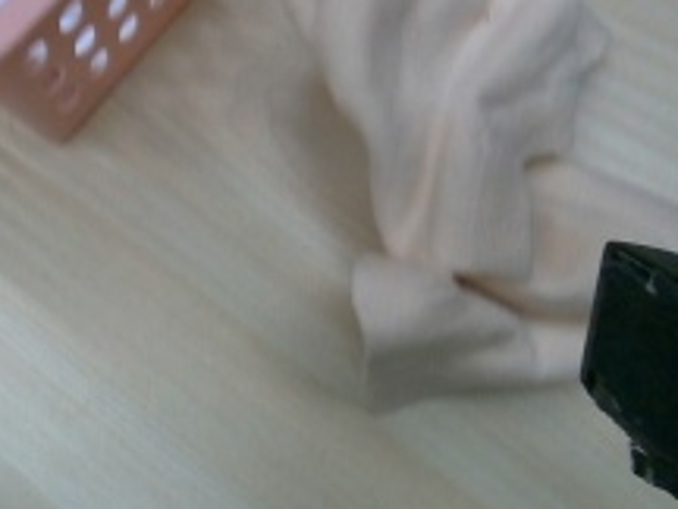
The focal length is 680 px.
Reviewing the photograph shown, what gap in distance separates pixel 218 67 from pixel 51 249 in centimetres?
8.5

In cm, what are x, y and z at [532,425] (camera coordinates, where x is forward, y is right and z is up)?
(21.7, 5.5, -5.0)

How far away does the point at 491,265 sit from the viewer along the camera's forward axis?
20.3 cm

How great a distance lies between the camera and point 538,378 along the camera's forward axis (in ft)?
0.685

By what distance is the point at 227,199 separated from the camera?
224 mm

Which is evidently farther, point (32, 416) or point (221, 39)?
point (221, 39)

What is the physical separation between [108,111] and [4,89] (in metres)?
0.060

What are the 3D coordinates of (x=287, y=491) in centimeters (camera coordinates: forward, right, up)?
(21.0, -1.6, -7.2)

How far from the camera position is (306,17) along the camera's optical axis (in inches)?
8.63

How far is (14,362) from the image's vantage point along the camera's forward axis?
211 mm

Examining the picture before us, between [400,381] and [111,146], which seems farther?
[111,146]

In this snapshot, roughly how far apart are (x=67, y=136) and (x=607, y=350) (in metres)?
0.184

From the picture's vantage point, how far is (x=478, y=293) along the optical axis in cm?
20.8

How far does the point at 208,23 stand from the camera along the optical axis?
0.767ft

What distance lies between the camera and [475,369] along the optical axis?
0.203 meters

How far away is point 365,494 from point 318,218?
0.280 ft

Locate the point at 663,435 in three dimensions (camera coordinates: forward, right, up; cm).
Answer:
(8.6, 3.6, -2.0)

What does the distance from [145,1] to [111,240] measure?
0.078m

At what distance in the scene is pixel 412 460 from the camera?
0.701ft
